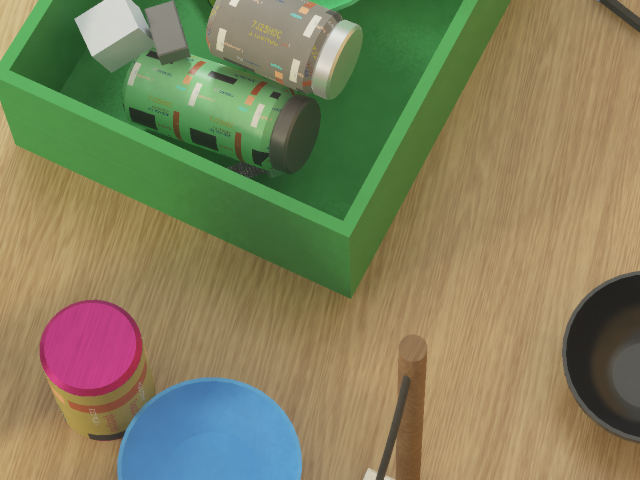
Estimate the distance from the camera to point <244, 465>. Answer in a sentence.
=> The photo places point <244, 465> at a depth of 165cm.
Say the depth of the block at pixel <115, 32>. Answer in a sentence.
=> In camera coordinates, the block at pixel <115, 32> has a depth of 168cm.
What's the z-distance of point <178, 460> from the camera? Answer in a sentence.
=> Point <178, 460> is at a depth of 165cm.
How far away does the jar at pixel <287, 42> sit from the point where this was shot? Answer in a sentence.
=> In camera coordinates, the jar at pixel <287, 42> has a depth of 163cm.
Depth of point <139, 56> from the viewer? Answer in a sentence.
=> The photo places point <139, 56> at a depth of 170cm.
